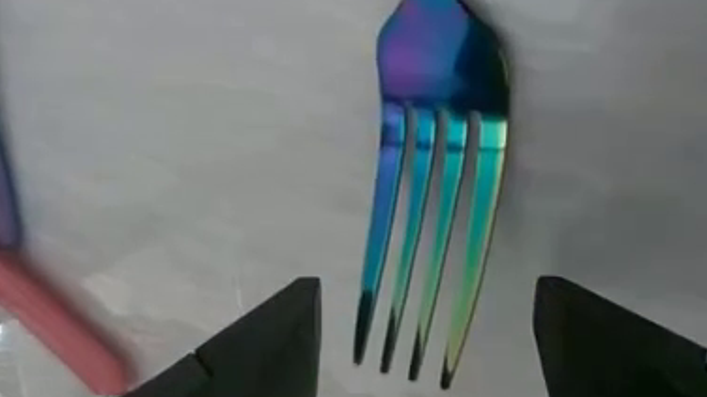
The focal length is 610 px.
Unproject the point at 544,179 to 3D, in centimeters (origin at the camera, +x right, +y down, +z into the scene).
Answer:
(3.5, -0.3, 11.0)

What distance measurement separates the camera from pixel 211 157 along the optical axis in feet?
0.49

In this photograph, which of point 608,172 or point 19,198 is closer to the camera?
point 608,172

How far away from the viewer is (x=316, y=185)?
137mm

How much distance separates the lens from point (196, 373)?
6.9 cm

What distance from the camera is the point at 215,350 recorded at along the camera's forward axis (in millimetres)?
75

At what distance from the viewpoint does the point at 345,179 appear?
0.435ft

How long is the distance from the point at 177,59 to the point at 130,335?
10.0 centimetres

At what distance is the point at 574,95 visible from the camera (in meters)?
0.10

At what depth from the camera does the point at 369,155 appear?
0.416ft

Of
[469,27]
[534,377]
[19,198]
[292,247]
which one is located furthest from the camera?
[19,198]

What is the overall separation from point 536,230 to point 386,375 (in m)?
0.06

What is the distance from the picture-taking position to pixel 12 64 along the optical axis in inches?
6.89

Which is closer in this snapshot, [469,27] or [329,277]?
[469,27]

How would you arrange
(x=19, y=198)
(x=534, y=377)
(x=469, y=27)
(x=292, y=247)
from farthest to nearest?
(x=19, y=198), (x=292, y=247), (x=534, y=377), (x=469, y=27)

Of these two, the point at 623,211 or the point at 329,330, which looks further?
the point at 329,330

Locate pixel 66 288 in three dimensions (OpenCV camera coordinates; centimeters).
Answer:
(-9.6, 3.0, 20.4)

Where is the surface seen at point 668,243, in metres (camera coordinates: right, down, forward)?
(0.055, 0.008, 0.104)

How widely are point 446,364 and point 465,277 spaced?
0.03 metres

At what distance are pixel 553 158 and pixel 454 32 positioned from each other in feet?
0.09

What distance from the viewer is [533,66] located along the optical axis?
103 mm
